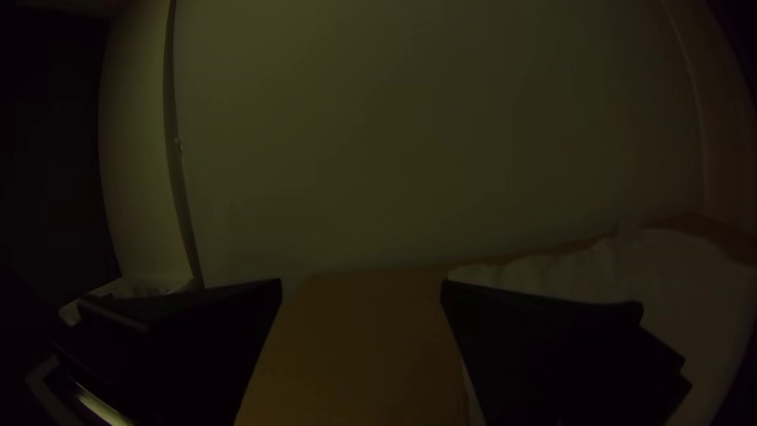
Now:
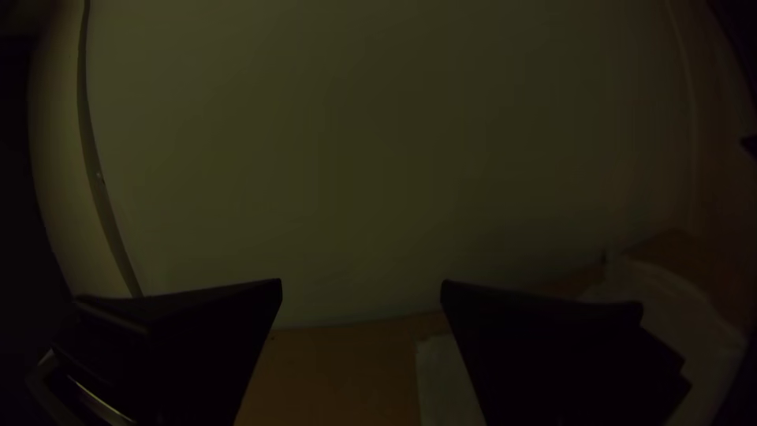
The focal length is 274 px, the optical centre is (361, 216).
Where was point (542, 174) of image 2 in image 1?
[552, 137]
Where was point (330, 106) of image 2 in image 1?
[384, 74]
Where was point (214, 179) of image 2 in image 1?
[287, 125]
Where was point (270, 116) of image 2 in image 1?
[338, 79]
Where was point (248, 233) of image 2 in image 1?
[310, 170]
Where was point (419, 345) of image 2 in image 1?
[450, 269]
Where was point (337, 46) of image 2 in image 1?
[389, 34]
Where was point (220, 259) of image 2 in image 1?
[280, 194]
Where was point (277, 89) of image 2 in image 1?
[344, 61]
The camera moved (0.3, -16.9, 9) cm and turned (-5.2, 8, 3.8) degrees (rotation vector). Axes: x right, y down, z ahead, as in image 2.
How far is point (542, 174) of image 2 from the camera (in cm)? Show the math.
Match in image 1: (552, 137)
Lens distortion: too large to triangulate
Estimated depth ~ 42.7 cm
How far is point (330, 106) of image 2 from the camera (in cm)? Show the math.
Match in image 1: (384, 74)
Lens distortion: too large to triangulate
Estimated depth ~ 38.7 cm
